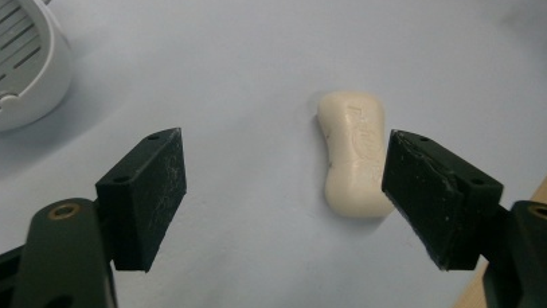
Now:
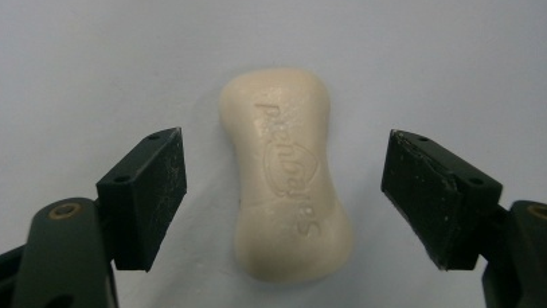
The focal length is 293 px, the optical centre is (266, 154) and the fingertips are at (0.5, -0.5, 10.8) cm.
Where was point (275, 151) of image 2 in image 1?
[359, 133]
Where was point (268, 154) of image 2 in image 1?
[354, 134]
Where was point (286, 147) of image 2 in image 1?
[365, 131]
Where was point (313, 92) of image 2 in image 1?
[378, 105]
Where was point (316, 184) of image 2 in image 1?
[382, 155]
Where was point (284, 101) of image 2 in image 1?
[363, 106]
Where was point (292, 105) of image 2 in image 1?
[368, 110]
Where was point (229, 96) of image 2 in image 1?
[329, 100]
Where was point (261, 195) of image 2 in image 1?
[350, 156]
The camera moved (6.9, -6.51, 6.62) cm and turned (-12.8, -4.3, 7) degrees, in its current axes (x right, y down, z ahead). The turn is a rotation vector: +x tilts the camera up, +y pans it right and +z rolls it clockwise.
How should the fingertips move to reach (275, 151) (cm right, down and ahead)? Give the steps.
Match in image 1: (359, 133)
Lens distortion: small
With the camera's turn undone = (359, 133) rotated by (12.8, 4.3, -7) degrees = (381, 50)
Disparity in x = 381 − 275 = 106 px
Pixels from centre = 381 − 266 = 115 px
Depth = (focal length × move right − pixels from centre × move ahead) / disparity = (293 × 6.9 − 115 × 6.62) / 106 = (2021.7 − 761.3) / 106 = 1260.4 / 106 = 11.9 cm
Right of the camera = (x − centre x) × depth / focal length = (275 − 266) × 11.9 / 293 = 0.4 cm
Down from the camera = (y − centre y) × depth / focal length = (151 − 154) × 11.9 / 293 = -0.1 cm
Offset = (right, down, depth) − fingertips = (0.4, -0.1, 11.9) − (0.5, -0.5, 10.8) = (-0.1, 0.4, 1.1) cm
Would the fingertips close on that exact spot? maybe
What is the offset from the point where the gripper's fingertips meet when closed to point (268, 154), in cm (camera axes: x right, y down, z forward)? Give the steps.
Match in image 1: (354, 134)
Lens distortion: small
With the camera's turn undone = (354, 134) rotated by (12.8, 4.3, -7) degrees = (376, 52)
Disparity in x = 376 − 268 = 108 px
Pixels from centre = 376 − 266 = 110 px
Depth = (focal length × move right − pixels from centre × move ahead) / disparity = (293 × 6.9 − 110 × 6.62) / 108 = (2021.7 − 728.2) / 108 = 1293.5 / 108 = 12.0 cm
Right of the camera = (x − centre x) × depth / focal length = (268 − 266) × 12.0 / 293 = 0.1 cm
Down from the camera = (y − centre y) × depth / focal length = (154 − 154) × 12.0 / 293 = 0.0 cm
Offset = (right, down, depth) − fingertips = (0.1, 0.0, 12.0) − (0.5, -0.5, 10.8) = (-0.4, 0.5, 1.2) cm
Would the fingertips close on that exact spot? maybe
